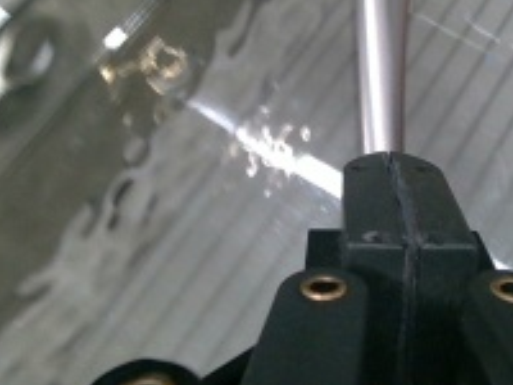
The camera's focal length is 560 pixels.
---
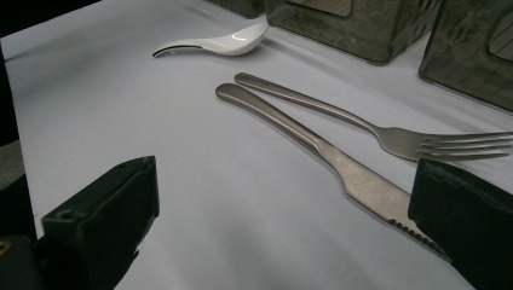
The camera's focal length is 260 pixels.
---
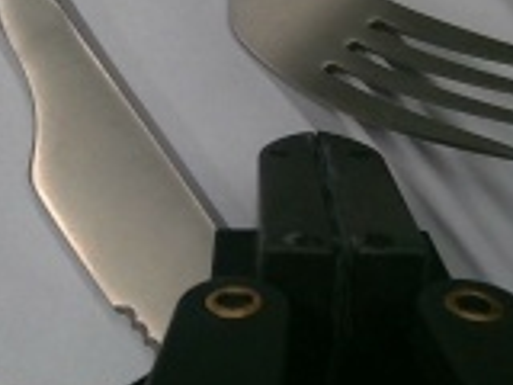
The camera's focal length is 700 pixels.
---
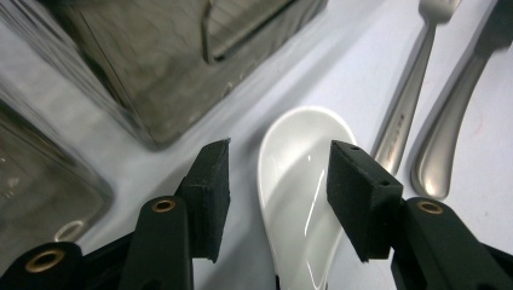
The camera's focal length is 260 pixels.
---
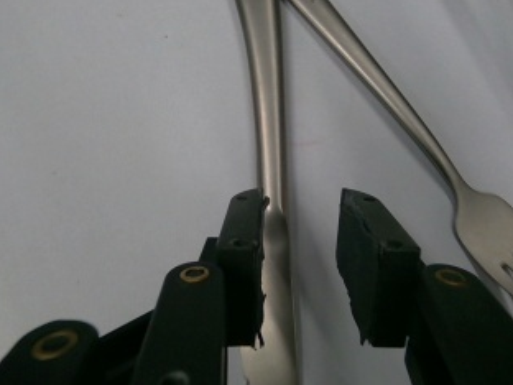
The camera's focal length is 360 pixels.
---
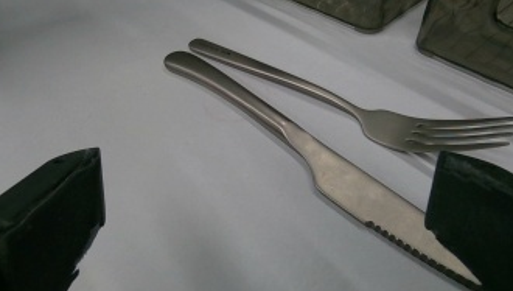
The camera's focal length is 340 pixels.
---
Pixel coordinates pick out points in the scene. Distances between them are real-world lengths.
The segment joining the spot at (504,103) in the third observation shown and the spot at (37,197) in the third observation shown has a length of 80 millimetres.
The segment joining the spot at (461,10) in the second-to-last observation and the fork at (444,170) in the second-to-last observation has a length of 65 millimetres.
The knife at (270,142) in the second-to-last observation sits 138 millimetres from the camera.
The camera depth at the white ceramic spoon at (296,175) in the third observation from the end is 109 millimetres.
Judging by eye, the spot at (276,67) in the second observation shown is 236 millimetres from the camera.
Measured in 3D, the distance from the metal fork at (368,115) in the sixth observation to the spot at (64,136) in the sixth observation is 174 millimetres.
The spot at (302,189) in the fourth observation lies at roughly 107 millimetres from the camera.
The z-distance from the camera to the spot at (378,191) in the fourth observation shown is 65 millimetres.
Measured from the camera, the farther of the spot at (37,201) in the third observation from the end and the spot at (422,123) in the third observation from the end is the spot at (422,123) in the third observation from the end.
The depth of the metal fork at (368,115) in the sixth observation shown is 179 millimetres.
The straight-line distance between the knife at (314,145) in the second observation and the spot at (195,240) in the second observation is 92 millimetres.
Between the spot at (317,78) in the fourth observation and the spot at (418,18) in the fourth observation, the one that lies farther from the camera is the spot at (418,18) in the fourth observation.
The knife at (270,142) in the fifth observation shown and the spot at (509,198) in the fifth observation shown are 91 millimetres apart.
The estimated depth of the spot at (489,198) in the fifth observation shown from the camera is 128 millimetres.
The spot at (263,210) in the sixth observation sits 153 millimetres from the camera.
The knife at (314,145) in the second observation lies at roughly 171 millimetres from the camera.
